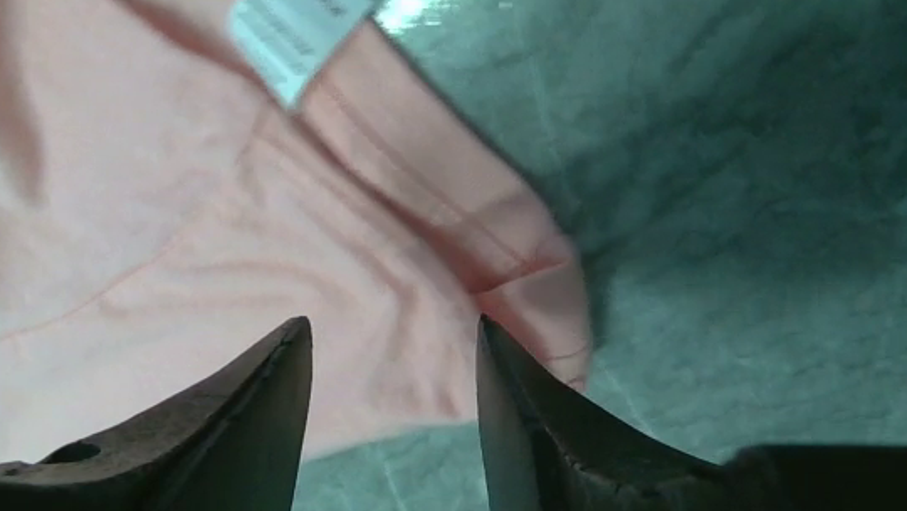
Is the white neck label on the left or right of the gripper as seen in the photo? left
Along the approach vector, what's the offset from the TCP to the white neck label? 6.2 centimetres
